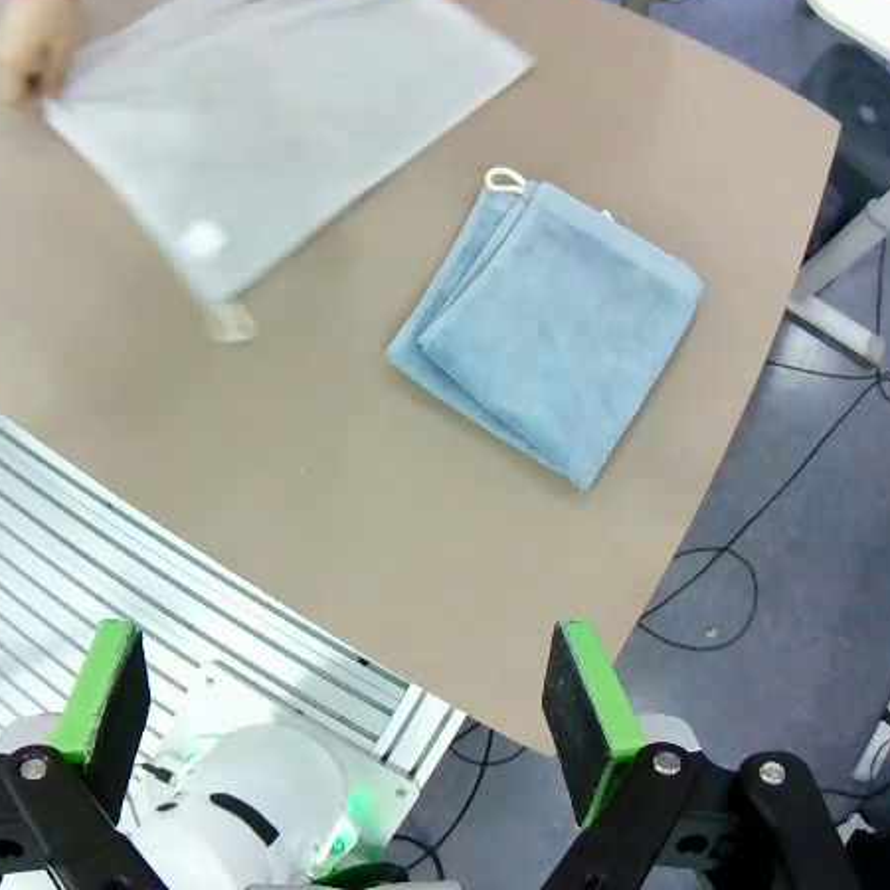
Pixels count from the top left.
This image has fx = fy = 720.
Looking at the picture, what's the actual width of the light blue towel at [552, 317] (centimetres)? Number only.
17.6
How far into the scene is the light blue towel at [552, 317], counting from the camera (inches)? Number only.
19.8
